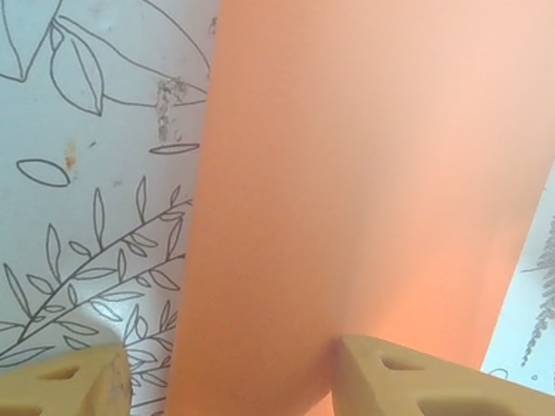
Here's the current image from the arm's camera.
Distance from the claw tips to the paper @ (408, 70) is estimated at 6cm.
